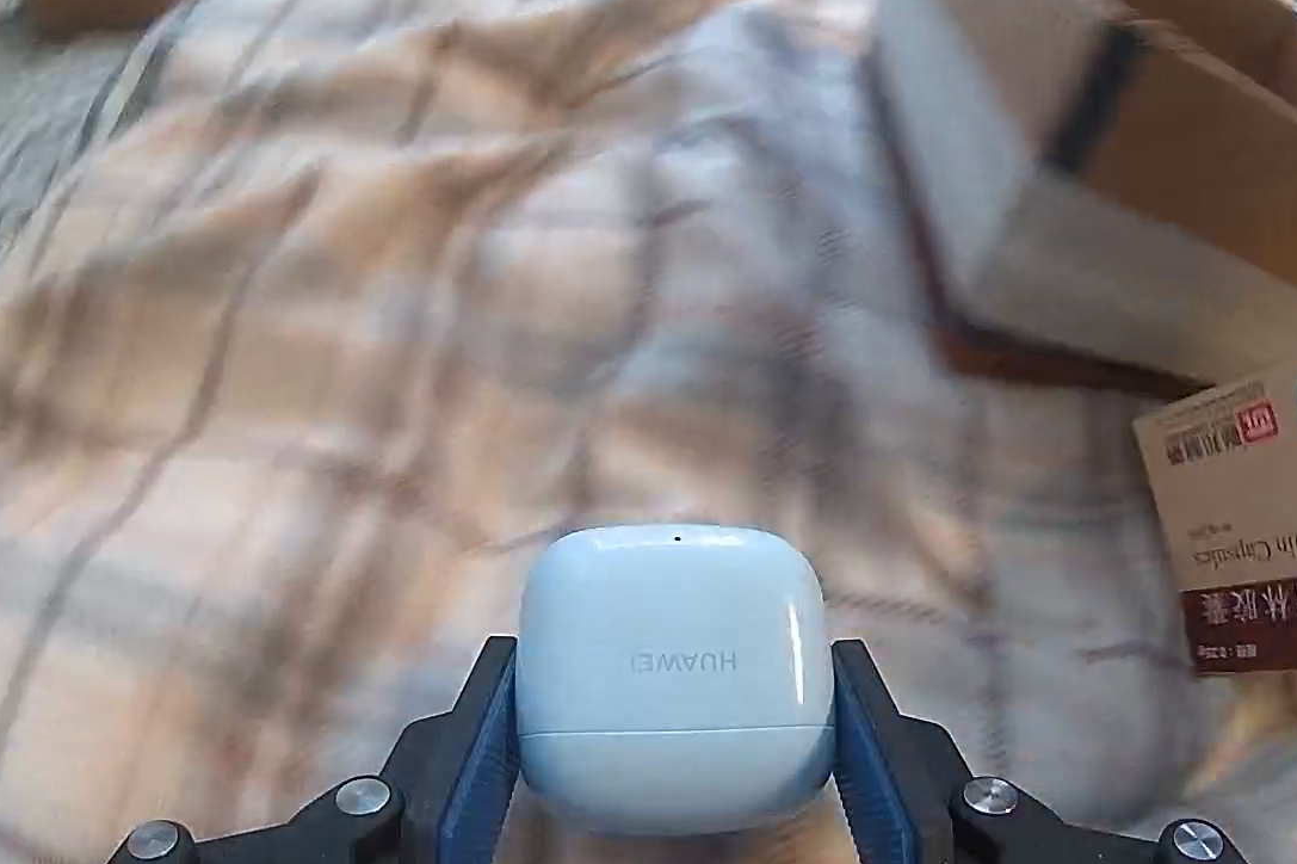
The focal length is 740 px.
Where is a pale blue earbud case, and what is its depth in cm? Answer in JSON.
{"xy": [674, 670], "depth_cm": 10.0}
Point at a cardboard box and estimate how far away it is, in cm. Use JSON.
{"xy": [1155, 109], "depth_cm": 11.3}
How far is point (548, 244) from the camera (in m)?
0.188
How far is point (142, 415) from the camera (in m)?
0.139
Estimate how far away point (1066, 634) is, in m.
0.152
